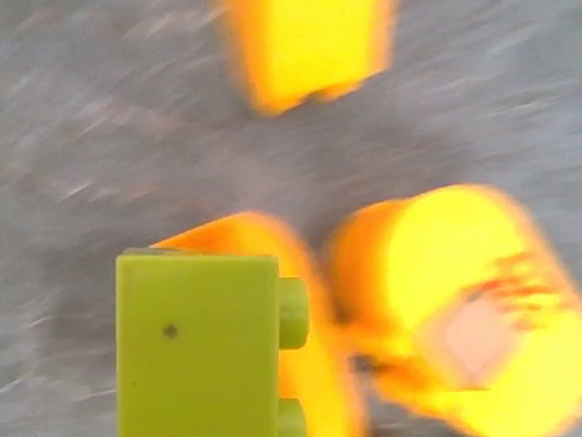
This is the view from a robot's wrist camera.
Query: Measured from the camera, is the spot at pixel column 307, row 6 farther than the lime brick at column 198, row 408?
Result: Yep.
Query: What's the spatial distance between the lime brick at column 198, row 408 and the spot at pixel column 421, row 227 in m? Reply in plain English.
Result: My estimate is 0.084 meters.
Query: The spot at pixel column 421, row 227 — depth in m? Reply in plain English.
Result: 0.139 meters or so.
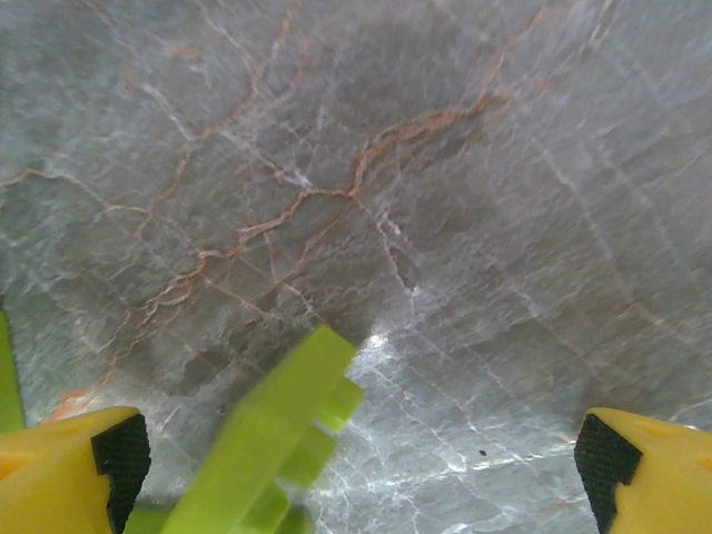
Query: Measured from the camera, is the spot at pixel column 297, row 303 farther than the spot at pixel column 670, row 77?
Result: Yep.
Query: What's the spatial distance between the lime brick at column 267, row 444 and the grey marbled table at column 366, row 167 in m? Reply in plain English.
Result: My estimate is 0.055 meters.
Query: The spot at pixel column 477, row 80 — depth in m? Reply in plain English.
Result: 0.072 meters or so.
